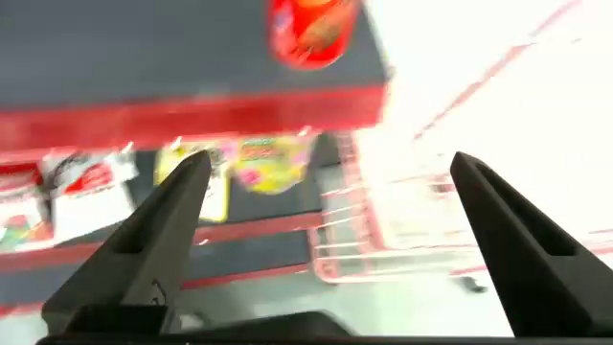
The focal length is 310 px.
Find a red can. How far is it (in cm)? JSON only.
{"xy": [311, 23], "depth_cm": 22.8}
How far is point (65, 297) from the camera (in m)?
0.065
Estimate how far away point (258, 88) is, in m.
0.256
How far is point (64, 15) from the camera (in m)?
0.267
